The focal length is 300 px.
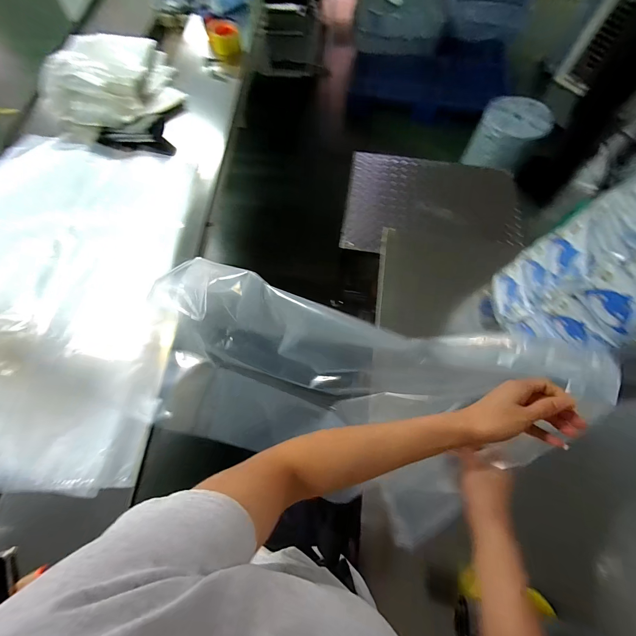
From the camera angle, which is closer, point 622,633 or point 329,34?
point 622,633

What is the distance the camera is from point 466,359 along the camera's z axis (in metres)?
0.454

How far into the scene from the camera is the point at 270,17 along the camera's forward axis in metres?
1.322

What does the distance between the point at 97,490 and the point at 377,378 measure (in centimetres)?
52.9

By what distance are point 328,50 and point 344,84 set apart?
229mm

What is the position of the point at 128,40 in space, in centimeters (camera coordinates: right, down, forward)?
(-50.9, -74.4, 79.9)

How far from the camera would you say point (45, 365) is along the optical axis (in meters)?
0.584

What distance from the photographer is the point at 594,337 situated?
0.529 metres

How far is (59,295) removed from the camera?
2.054ft

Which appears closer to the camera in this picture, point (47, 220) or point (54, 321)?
point (54, 321)

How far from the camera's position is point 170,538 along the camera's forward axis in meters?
0.176

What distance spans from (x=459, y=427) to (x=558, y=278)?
41.7 centimetres

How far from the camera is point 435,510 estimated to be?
1.440 feet

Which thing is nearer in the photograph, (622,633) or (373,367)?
(373,367)

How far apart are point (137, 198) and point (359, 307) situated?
883mm

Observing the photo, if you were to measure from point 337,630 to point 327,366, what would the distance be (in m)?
0.347

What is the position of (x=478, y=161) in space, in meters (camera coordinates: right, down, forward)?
(0.920, -0.898, 1.711)

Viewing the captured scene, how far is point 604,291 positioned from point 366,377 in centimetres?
41.1

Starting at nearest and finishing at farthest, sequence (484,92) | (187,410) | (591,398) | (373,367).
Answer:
(591,398) < (373,367) < (187,410) < (484,92)

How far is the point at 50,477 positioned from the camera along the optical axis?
20.01 inches

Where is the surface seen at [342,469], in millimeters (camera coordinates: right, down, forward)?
(27, 170, 334)

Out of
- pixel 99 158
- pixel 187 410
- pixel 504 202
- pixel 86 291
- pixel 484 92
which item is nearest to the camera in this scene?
pixel 187 410

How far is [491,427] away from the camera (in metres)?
0.324
